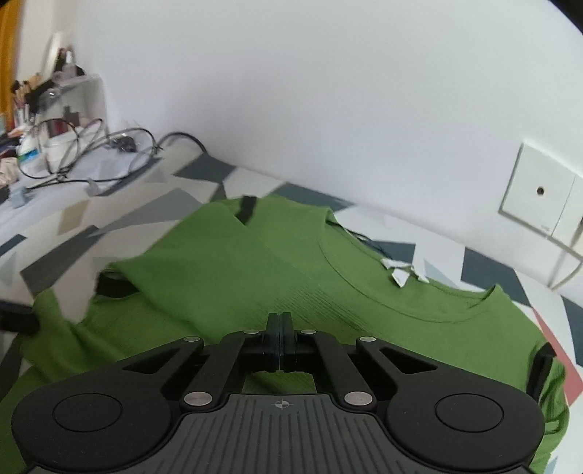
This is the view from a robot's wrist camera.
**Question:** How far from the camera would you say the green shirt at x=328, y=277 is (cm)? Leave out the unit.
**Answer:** 24.0

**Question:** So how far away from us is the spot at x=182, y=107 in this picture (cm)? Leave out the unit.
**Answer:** 43.9

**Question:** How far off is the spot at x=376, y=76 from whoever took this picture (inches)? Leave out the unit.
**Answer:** 10.2

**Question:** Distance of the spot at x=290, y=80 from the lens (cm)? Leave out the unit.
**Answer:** 31.6

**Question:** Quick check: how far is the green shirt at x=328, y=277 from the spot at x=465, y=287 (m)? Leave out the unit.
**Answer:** 0.153

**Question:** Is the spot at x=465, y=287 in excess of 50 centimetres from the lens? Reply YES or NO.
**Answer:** NO.

